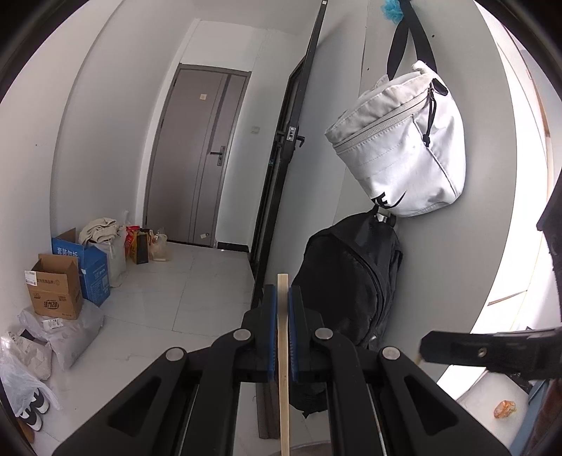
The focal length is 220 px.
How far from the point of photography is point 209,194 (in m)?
2.172

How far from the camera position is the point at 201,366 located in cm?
6.5

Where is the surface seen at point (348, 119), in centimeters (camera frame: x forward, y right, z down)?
(24.4, 8.9, -15.9)

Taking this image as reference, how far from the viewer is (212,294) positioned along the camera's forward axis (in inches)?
54.89

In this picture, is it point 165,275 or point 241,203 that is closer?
point 165,275

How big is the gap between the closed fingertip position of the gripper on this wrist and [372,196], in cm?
24.7

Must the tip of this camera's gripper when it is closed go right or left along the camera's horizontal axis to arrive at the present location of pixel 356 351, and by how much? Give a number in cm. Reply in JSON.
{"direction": "right", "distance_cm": 2.8}

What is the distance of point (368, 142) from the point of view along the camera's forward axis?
246 mm

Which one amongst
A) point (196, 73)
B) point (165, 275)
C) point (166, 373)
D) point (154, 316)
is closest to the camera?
point (166, 373)

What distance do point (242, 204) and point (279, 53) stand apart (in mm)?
1869

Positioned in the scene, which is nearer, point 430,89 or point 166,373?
point 166,373

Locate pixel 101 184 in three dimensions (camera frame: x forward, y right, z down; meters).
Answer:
(1.136, -1.300, -0.400)

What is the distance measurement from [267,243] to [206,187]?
5.160 feet

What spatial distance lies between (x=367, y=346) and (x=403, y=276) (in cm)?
15.0

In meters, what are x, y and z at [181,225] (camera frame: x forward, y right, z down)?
(2.195, -1.084, -0.156)

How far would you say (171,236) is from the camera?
2.203 m

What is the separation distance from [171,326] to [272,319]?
1.115m

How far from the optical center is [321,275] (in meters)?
0.411

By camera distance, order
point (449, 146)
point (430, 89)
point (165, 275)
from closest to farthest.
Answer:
1. point (430, 89)
2. point (449, 146)
3. point (165, 275)

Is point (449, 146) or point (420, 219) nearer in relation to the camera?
point (449, 146)

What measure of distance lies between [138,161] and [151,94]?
0.695 meters

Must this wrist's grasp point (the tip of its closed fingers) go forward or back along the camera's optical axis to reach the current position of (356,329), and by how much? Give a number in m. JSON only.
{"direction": "forward", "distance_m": 0.185}

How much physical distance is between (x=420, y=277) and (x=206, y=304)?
47.60 inches

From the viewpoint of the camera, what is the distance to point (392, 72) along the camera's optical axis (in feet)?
1.142

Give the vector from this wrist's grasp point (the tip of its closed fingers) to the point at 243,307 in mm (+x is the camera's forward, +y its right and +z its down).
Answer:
(1197, -234, 400)

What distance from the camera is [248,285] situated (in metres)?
1.648

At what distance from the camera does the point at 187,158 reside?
200.4 cm
